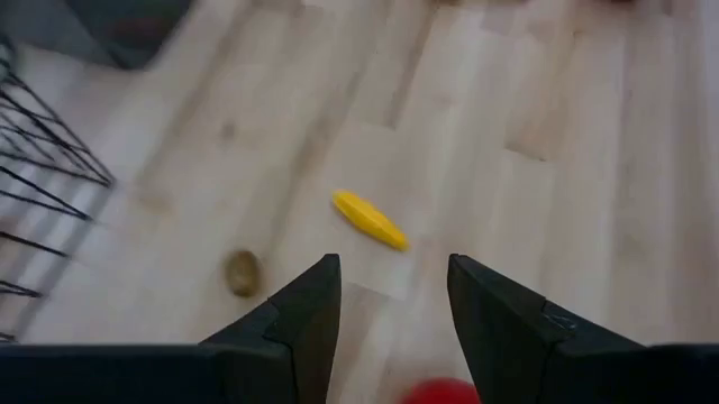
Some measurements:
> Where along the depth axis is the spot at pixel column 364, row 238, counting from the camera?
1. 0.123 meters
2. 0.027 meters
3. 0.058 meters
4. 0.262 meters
4. 0.262 meters
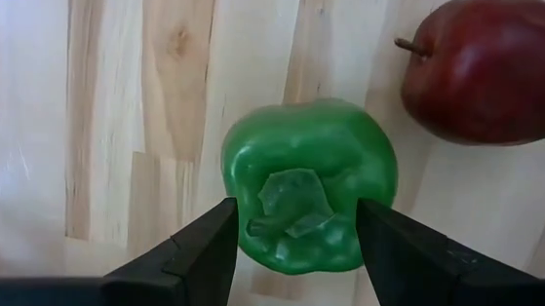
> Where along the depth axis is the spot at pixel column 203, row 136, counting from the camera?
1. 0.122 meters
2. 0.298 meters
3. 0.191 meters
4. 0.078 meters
3. 0.191 meters
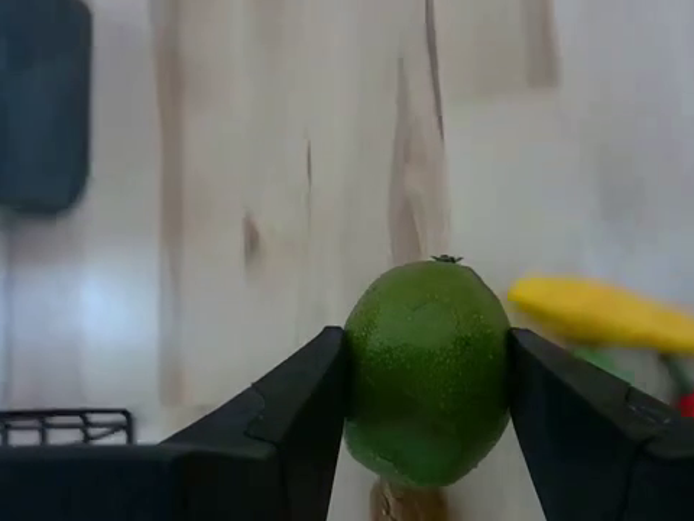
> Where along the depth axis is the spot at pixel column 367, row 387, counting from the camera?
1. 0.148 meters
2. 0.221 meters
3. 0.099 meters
3. 0.099 meters
